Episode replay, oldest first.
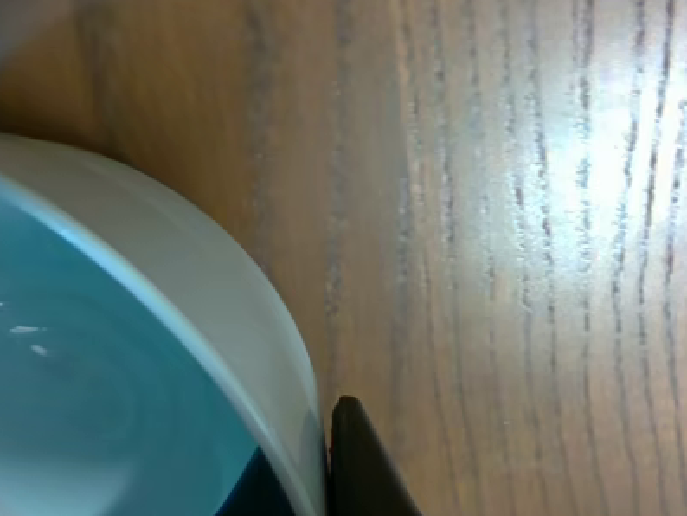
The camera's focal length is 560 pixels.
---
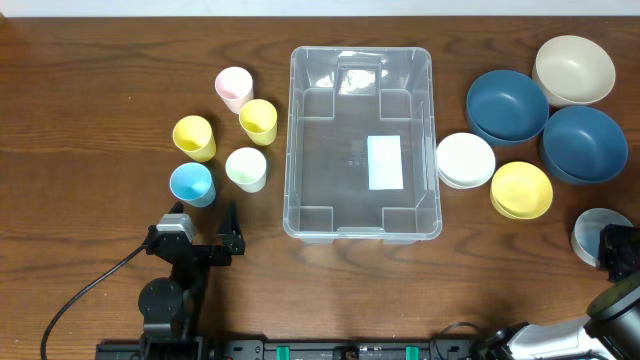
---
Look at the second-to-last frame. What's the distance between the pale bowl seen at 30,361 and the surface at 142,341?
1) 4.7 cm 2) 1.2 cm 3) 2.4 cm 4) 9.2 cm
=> 3
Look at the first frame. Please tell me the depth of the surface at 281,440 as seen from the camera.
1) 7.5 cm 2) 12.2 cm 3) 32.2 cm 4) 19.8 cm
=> 1
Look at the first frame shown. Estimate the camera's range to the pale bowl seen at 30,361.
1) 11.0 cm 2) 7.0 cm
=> 1
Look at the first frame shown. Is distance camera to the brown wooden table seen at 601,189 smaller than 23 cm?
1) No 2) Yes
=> 2
